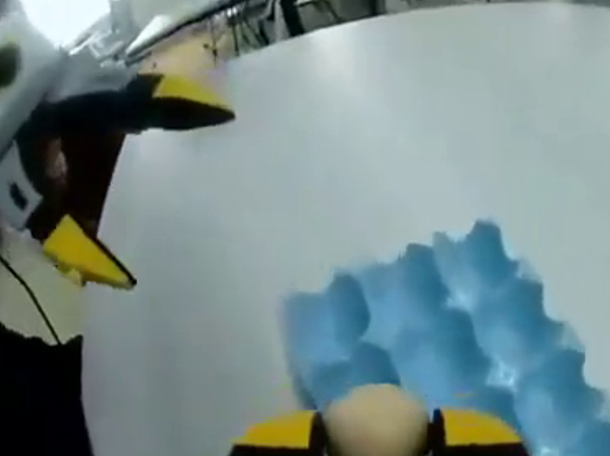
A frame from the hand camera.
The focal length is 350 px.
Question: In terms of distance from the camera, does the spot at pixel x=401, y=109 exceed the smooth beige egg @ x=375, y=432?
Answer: Yes.

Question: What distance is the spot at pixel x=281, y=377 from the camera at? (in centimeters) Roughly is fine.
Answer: Approx. 21 cm.

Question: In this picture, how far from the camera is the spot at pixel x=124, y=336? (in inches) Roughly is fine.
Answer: Approx. 11 in.

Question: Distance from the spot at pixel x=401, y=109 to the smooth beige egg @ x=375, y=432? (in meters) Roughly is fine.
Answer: Approx. 0.33 m.

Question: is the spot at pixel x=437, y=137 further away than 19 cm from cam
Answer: Yes.

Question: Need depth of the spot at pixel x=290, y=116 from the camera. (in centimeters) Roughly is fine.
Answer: Approx. 39 cm.

